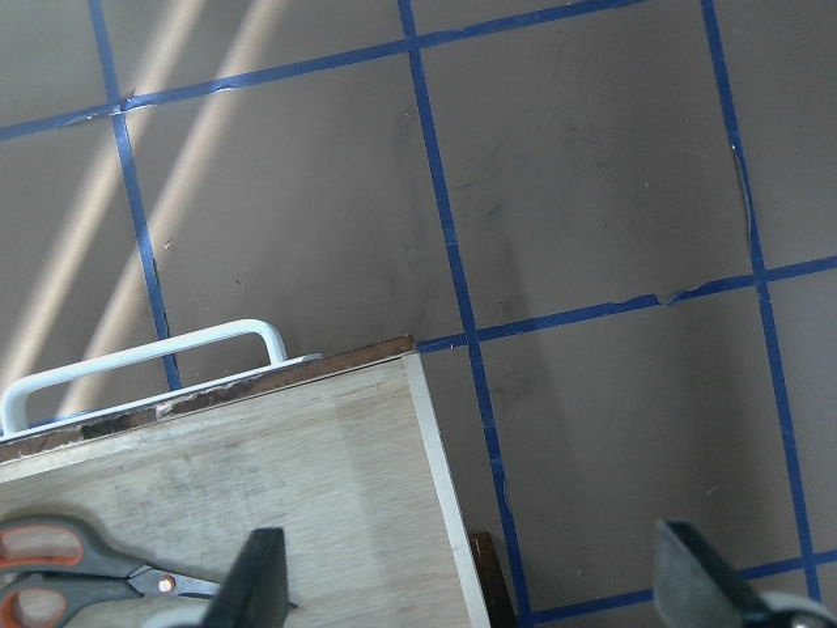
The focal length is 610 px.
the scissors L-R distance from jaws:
Left by 22.8 cm
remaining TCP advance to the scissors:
19.3 cm
